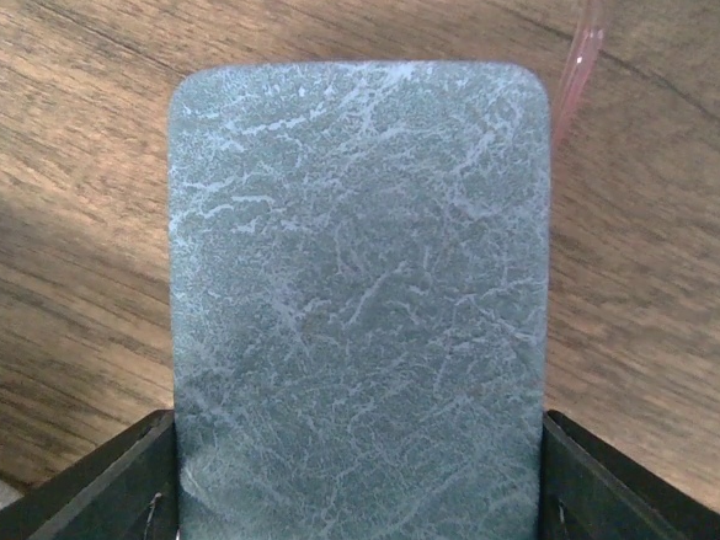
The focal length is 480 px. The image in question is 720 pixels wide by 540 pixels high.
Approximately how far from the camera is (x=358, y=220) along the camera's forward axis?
80 mm

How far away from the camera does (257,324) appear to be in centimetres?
8.2

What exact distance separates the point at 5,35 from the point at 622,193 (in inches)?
6.19

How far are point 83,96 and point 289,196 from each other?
0.078 m

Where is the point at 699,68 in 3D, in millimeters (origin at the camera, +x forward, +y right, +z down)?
(107, 76, -45)

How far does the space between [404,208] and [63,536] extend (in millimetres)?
65

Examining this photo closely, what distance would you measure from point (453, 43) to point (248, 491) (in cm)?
10.4

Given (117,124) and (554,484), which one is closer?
(554,484)

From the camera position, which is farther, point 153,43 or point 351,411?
point 153,43

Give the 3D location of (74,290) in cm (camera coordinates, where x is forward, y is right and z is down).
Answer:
(12.4, -7.5, 0.6)

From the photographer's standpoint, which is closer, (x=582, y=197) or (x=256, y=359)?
(x=256, y=359)

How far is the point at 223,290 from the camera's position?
8.1cm

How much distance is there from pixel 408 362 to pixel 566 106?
7.2 cm

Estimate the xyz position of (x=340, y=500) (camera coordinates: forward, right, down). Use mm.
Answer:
(84, -3, 41)

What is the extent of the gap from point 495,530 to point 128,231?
0.349 feet

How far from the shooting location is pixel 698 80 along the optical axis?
0.353 ft

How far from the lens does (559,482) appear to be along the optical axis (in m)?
0.081

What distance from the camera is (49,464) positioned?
0.129 m

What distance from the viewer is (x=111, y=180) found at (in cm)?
12.0

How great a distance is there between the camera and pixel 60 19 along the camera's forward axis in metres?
0.118

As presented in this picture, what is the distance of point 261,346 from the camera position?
8.2 cm
